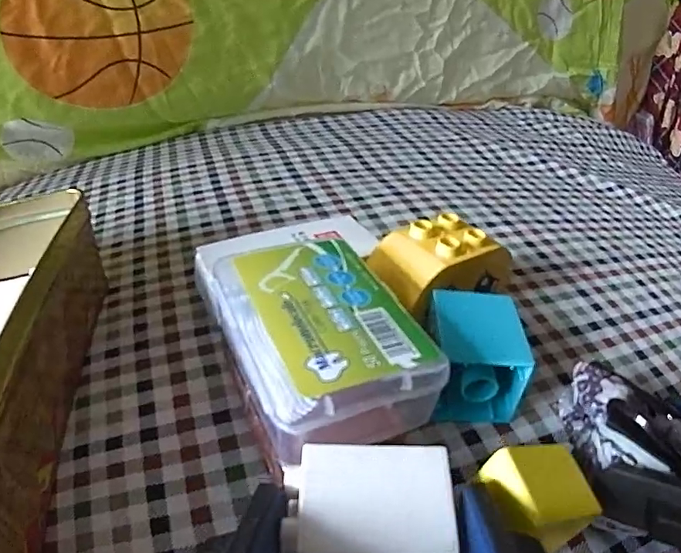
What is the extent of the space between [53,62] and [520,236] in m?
0.360

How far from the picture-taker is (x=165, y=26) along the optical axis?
0.321 metres

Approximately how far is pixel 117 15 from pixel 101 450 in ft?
1.052

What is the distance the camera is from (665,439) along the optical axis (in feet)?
0.372

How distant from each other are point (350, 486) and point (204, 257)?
0.404 ft

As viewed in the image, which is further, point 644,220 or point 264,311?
point 644,220

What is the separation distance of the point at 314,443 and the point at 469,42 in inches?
18.42

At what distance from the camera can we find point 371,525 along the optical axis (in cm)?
9.5

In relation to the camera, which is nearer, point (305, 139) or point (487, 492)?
point (487, 492)

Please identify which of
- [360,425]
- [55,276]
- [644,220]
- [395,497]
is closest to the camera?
[395,497]

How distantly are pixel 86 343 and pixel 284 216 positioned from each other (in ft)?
0.455

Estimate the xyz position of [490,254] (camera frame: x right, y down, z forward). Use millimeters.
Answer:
(61, -11, 186)

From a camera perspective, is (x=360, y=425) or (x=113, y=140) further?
(x=113, y=140)

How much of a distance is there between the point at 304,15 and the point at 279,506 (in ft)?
1.286

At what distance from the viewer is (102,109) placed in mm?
337

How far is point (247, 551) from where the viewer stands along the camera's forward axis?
8.0 centimetres

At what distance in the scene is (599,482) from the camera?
113mm

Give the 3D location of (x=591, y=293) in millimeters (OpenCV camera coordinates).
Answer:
(135, 4, 230)

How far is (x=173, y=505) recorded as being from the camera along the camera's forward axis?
0.127 m

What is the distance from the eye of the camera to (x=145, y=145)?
39.5 cm

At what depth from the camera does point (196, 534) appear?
0.393 ft

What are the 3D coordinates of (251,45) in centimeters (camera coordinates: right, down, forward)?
(-7.6, -20.1, 36.5)

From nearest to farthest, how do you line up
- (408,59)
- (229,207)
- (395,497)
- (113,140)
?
(395,497)
(229,207)
(113,140)
(408,59)
